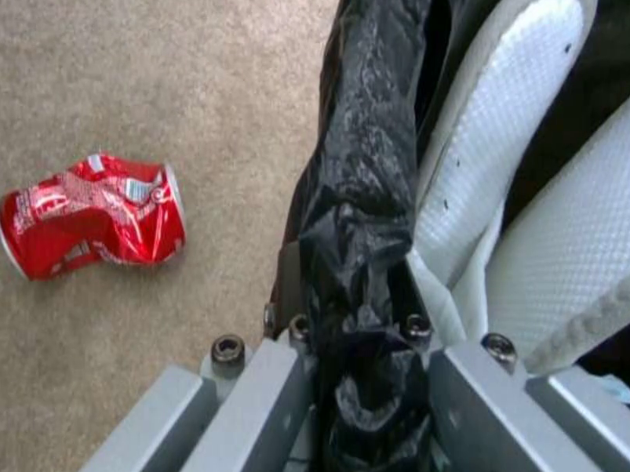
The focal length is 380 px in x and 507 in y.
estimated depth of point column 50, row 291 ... 31cm
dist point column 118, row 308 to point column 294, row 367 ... 28cm
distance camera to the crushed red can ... 28cm
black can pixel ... not found
